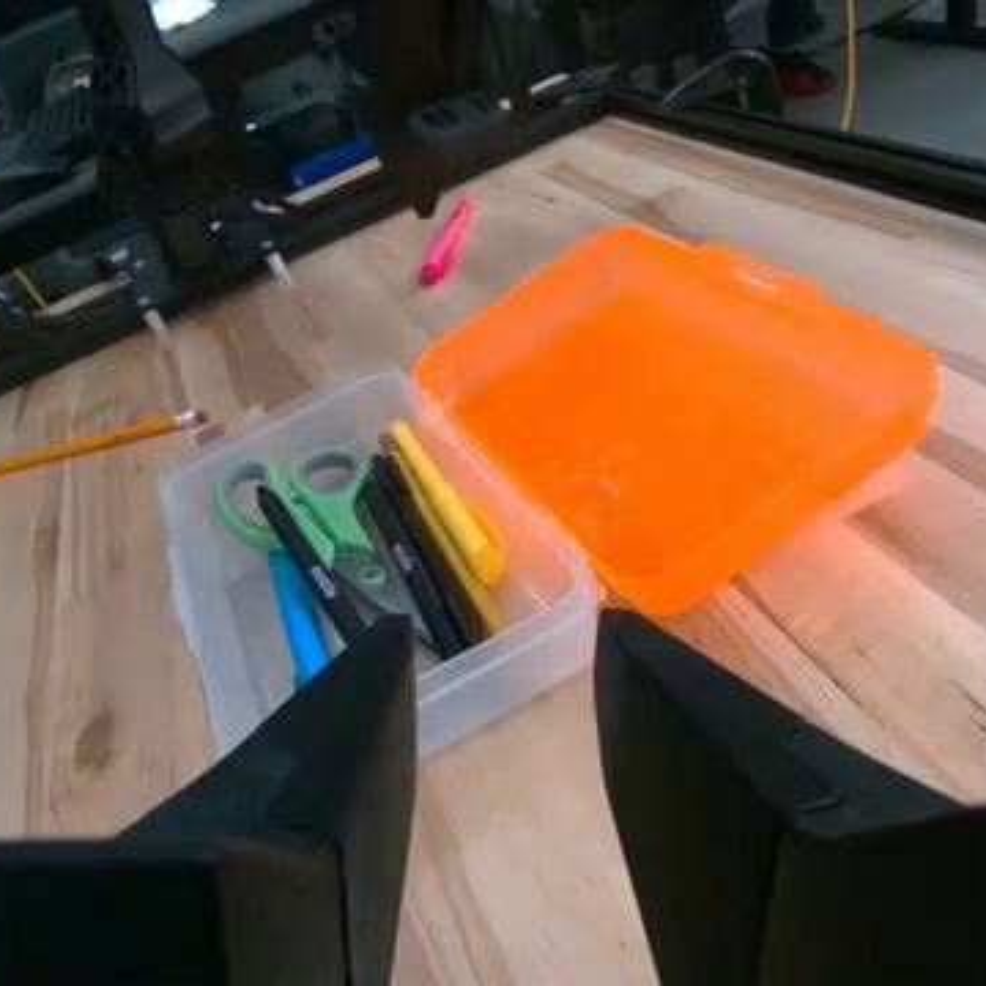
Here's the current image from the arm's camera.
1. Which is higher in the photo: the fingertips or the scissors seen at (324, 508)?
The scissors seen at (324, 508) is higher in the photo.
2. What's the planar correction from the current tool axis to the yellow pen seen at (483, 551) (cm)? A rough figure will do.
Go 1 centimeter right and 9 centimeters down.
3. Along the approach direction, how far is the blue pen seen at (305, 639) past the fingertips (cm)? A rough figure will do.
20 centimeters from the fingertips.
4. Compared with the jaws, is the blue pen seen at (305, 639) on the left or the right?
It's left for the blue pen seen at (305, 639).
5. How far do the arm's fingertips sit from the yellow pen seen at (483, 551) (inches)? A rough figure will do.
Approximately 9 inches.
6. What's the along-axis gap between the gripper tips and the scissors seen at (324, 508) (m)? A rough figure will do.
Something like 0.27 meters.
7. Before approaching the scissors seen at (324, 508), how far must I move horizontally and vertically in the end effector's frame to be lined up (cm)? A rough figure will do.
It's 5 centimeters left and 9 centimeters down.
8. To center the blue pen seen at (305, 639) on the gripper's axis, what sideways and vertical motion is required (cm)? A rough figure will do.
You'd move 5 centimeters left and 11 centimeters down.
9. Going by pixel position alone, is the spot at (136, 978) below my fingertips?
Yes.
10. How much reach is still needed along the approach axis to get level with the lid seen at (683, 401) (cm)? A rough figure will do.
28 centimeters or so.
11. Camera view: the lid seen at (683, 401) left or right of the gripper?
Right, that's it.
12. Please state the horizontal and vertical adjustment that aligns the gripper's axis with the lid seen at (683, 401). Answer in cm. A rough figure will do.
It's 10 centimeters right and 4 centimeters down.
